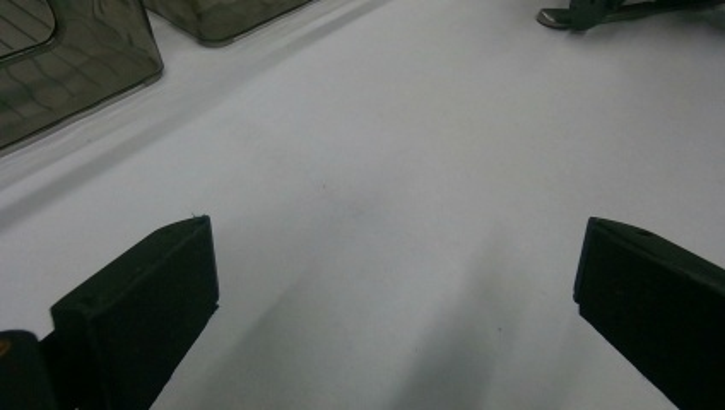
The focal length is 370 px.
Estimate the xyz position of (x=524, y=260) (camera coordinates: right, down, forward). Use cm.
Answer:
(6.1, 2.1, 14.1)

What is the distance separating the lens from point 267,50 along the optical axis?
0.648ft

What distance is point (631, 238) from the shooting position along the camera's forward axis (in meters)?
0.07

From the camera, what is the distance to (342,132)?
16.8 cm

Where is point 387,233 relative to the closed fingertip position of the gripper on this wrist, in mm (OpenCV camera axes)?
(0, 3, 26)

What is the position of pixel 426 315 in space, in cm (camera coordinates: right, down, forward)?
(2.1, 3.7, 12.3)

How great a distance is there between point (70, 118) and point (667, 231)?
0.837 ft

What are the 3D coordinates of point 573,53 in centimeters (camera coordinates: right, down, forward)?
(13.6, -9.8, 23.7)

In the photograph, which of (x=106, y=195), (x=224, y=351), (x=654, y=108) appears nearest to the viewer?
(x=224, y=351)

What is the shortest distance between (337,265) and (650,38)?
0.956 feet

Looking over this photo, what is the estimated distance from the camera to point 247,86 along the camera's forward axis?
0.586ft

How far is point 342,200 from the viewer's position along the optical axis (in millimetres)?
146

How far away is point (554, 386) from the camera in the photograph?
0.376 feet

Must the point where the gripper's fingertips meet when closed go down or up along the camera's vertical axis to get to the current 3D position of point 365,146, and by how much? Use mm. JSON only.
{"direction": "up", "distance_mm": 34}

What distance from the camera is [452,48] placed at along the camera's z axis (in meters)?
0.22

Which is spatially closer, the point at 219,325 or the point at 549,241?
the point at 219,325

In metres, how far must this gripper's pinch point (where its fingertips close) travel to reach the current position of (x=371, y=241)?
0.03

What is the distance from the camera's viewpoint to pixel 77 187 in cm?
13.5

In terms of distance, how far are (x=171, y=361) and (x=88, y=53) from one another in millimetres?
134

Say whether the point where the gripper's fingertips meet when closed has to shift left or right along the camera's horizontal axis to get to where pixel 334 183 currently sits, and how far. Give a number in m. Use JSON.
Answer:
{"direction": "left", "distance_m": 0.021}

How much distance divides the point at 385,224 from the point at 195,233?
0.262 feet

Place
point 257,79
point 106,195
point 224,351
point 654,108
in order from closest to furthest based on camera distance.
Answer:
point 224,351, point 106,195, point 257,79, point 654,108

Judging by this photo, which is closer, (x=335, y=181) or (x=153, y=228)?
(x=153, y=228)

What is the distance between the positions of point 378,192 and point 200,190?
0.225 feet

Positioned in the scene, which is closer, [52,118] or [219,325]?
[219,325]

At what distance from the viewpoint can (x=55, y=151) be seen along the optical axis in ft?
0.47

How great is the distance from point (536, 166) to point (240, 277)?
0.448ft
